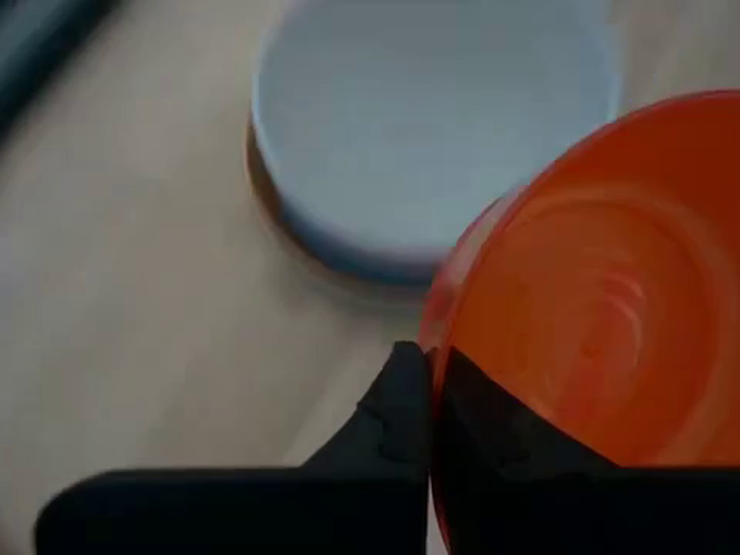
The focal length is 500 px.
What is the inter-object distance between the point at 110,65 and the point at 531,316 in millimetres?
373

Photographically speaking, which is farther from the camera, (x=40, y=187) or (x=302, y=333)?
(x=40, y=187)

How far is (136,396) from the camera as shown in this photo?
320 mm

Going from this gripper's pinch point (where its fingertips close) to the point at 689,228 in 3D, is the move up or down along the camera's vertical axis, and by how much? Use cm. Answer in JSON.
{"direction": "up", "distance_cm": 3.4}

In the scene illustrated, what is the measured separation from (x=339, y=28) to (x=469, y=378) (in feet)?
0.576

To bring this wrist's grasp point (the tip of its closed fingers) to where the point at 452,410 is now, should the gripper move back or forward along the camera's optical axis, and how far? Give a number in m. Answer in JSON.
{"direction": "back", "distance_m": 0.031}

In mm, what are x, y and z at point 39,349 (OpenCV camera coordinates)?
(-215, 47, 329)

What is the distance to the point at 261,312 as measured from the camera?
1.085 ft

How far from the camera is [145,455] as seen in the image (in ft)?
1.024

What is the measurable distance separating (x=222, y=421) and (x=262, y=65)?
216 millimetres

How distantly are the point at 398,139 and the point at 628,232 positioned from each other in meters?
0.095

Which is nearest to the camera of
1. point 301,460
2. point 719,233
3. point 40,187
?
point 719,233

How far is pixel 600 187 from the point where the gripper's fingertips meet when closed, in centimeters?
7.3

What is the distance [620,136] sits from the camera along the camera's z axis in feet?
0.393

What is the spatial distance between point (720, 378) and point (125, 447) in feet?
1.041

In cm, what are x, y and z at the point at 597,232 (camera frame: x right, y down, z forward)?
(6.6, -1.3, 14.3)

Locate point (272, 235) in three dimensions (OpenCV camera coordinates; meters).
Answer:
(-0.066, -0.029, 0.343)

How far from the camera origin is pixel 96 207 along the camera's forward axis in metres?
0.350

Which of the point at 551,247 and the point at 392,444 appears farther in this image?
the point at 551,247

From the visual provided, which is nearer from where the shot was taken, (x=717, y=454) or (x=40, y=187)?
(x=717, y=454)

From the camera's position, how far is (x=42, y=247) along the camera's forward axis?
0.344 m

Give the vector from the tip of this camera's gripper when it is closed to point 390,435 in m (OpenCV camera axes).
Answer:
(-0.011, 0.001, -0.043)

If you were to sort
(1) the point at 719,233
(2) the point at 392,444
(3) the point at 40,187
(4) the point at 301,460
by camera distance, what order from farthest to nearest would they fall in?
(3) the point at 40,187, (4) the point at 301,460, (1) the point at 719,233, (2) the point at 392,444

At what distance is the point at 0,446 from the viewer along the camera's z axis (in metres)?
0.316

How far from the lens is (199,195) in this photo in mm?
350

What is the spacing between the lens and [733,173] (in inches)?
5.02

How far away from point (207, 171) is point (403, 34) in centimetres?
19.6
